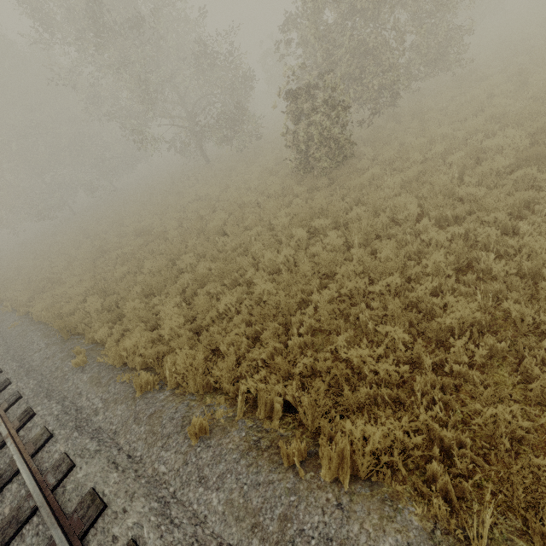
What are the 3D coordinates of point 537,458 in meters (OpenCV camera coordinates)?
(2.75, 1.93, 2.84)

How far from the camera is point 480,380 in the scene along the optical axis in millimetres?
3812

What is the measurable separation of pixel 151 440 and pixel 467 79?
19.2 meters

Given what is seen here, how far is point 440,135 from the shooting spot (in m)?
9.95

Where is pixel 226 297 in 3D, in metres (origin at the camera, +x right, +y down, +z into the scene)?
(-1.25, 0.65, 7.32)

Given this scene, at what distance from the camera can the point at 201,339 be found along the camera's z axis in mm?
6539

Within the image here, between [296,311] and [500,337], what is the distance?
363 cm

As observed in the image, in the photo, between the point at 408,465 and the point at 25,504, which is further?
the point at 25,504

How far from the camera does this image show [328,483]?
10.7ft

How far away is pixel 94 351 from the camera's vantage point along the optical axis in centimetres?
769

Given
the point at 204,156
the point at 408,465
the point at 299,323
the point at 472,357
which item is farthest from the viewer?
the point at 204,156

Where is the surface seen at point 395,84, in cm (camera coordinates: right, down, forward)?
(496, -766, 1107)

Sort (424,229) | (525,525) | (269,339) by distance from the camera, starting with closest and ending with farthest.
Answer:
(525,525), (269,339), (424,229)

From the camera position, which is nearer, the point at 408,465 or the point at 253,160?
the point at 408,465

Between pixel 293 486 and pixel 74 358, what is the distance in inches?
282

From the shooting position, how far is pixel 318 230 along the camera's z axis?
8406 mm

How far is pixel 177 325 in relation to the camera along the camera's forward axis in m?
7.02

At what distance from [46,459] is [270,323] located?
4.73 metres

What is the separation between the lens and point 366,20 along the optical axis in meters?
11.0

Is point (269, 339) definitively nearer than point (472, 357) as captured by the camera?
No

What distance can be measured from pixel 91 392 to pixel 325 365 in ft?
17.6

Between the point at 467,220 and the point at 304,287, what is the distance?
385 cm

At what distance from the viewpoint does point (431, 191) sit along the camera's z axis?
7.42m
